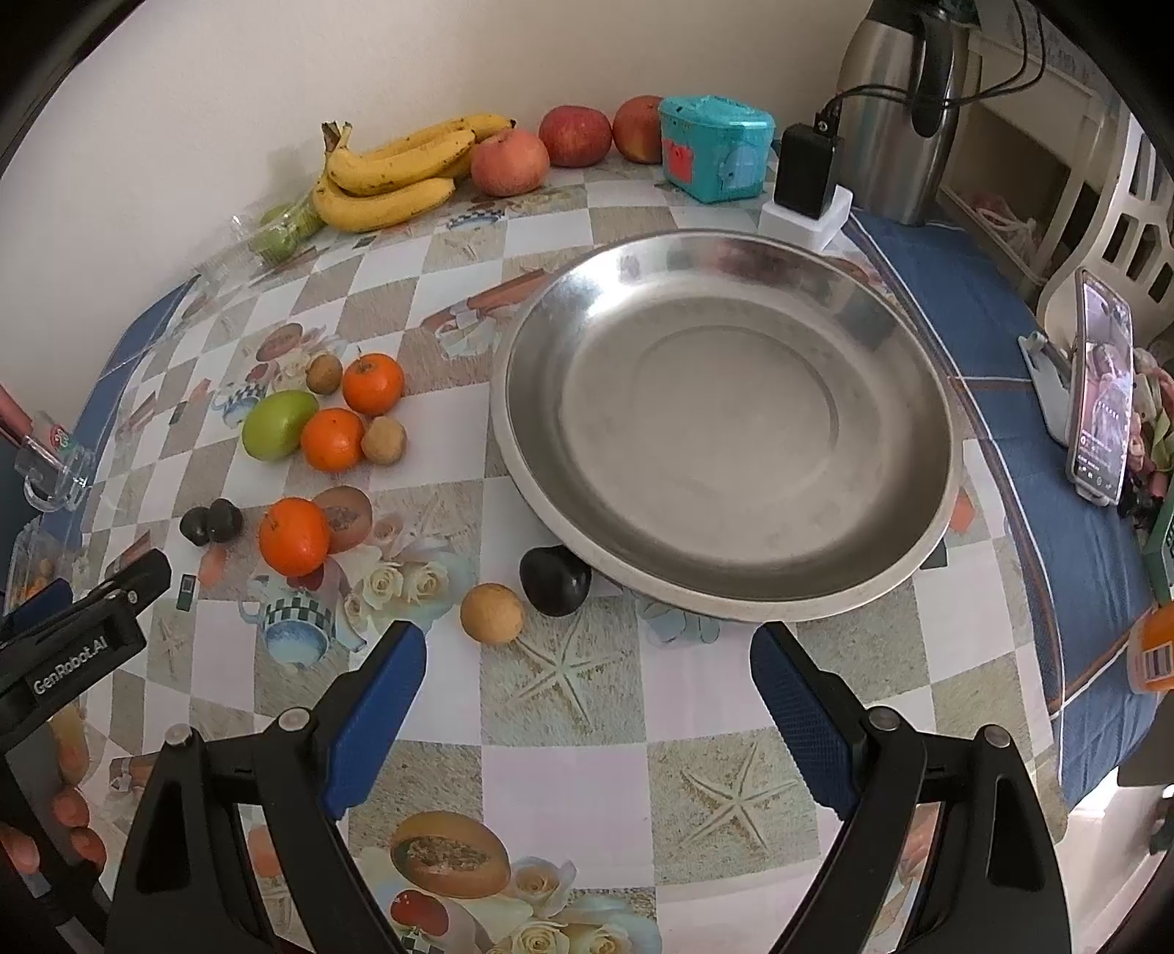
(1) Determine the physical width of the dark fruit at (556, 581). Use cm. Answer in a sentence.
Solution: The real width of the dark fruit at (556, 581) is roughly 2.8 cm.
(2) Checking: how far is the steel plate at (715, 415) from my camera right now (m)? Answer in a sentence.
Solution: The distance between the lens and the steel plate at (715, 415) is 0.217 m.
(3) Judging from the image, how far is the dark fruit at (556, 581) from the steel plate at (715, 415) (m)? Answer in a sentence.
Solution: The steel plate at (715, 415) lies at a distance from the dark fruit at (556, 581) of about 0.117 m.
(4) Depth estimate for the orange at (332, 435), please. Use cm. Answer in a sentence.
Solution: In camera coordinates, the orange at (332, 435) has a depth of 20.6 cm.
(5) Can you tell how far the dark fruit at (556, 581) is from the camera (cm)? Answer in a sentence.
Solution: The estimated depth of the dark fruit at (556, 581) from the camera is 17.0 cm.
